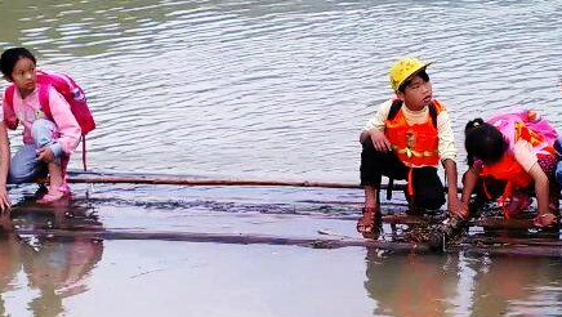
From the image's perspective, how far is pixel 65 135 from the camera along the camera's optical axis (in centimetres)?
621

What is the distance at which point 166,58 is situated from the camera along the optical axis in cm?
1069

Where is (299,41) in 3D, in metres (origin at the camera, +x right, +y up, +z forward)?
(0.18, 1.12, 11.21)

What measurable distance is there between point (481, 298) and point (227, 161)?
3219 mm

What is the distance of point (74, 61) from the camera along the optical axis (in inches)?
425

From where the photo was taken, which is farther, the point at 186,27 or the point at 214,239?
the point at 186,27

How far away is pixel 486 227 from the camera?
5401 millimetres

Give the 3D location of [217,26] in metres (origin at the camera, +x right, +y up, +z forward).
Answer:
(-0.67, 1.38, 12.25)

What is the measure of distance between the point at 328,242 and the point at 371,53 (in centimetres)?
536

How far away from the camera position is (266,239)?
547 cm

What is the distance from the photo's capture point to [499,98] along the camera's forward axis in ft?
28.1

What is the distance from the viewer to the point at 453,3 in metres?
12.7

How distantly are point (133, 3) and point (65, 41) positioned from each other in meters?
2.28

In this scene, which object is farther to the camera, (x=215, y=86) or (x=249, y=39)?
(x=249, y=39)

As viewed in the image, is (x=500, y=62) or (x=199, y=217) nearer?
(x=199, y=217)

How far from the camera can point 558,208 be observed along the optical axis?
18.2ft

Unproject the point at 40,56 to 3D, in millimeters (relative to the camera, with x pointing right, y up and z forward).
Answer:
(-2278, 970, 11126)

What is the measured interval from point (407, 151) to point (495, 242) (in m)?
0.75

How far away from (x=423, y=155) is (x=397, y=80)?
1.36 ft

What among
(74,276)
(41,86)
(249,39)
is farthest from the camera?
(249,39)

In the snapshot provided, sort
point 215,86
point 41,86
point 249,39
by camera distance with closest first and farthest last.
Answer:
point 41,86, point 215,86, point 249,39

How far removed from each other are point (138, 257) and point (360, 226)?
42.0 inches

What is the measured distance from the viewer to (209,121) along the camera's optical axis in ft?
28.2
